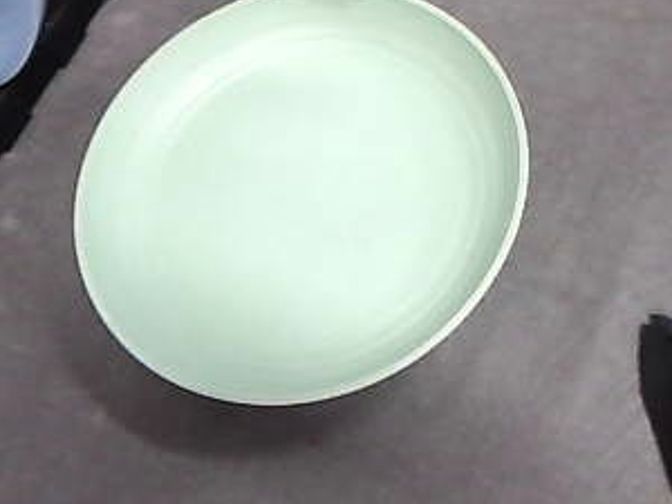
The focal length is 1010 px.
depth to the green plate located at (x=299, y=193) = 45 centimetres.
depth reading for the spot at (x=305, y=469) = 41 centimetres.
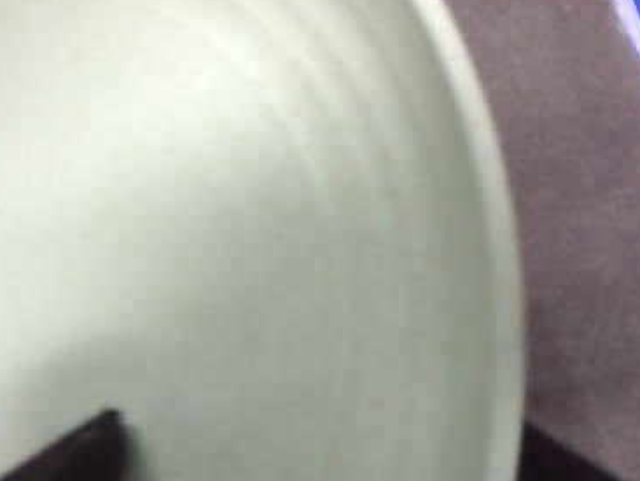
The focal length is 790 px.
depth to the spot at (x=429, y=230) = 10 centimetres.
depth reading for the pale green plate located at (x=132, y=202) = 14 centimetres.
